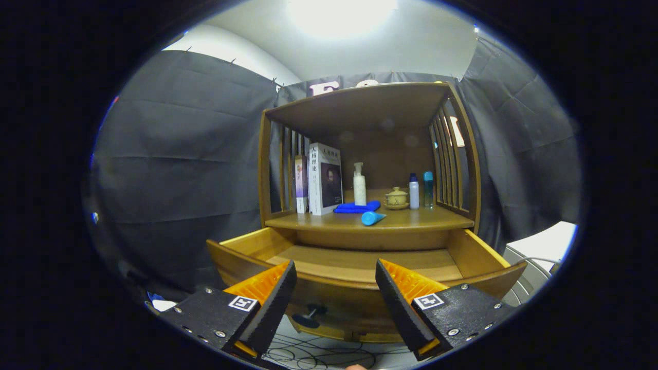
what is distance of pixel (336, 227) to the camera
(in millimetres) Approx. 372mm
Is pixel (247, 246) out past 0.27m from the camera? Yes
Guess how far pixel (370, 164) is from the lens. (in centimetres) Approx. 70.0cm
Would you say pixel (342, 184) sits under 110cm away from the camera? Yes
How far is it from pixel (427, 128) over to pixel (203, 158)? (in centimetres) Approx. 115.5cm
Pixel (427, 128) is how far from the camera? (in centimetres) Approx. 60.0cm
